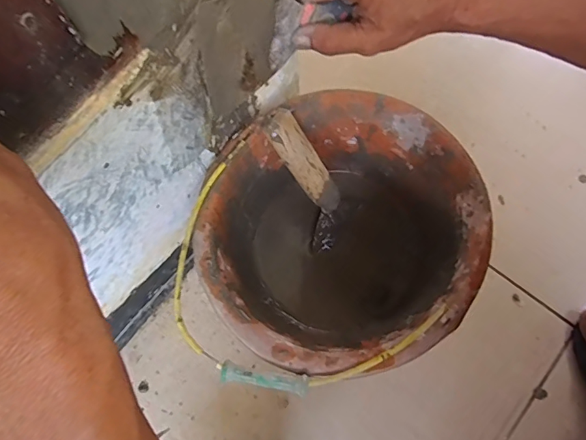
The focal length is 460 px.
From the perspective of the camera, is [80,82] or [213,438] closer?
[80,82]

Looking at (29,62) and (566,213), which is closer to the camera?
(29,62)

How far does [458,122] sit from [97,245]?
53.8cm

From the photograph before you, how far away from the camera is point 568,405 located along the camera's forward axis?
578mm

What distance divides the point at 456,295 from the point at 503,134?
1.188 feet

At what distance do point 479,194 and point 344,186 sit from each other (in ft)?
0.621

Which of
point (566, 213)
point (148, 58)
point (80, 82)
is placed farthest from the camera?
point (566, 213)

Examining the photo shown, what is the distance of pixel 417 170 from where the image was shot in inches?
20.99

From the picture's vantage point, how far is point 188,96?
1.234 feet

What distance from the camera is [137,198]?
16.24 inches

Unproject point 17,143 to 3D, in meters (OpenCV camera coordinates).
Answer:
(-0.160, -0.045, 0.267)

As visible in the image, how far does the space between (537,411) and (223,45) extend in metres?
0.570

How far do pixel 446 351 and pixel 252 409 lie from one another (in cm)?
26.2

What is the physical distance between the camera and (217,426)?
0.578 m

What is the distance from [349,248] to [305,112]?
24.2cm

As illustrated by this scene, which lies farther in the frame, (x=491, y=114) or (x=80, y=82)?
(x=491, y=114)

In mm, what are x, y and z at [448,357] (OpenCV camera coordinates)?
(203, 179, 596)

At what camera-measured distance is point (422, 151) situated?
500 mm

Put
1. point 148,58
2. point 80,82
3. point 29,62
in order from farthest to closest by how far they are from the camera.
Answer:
point 148,58 > point 80,82 > point 29,62

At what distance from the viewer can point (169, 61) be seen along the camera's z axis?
0.326 metres

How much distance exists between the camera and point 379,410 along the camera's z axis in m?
0.574

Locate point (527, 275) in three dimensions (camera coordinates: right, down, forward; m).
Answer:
(0.319, 0.076, 0.625)

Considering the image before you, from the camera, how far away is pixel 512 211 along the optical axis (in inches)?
25.65
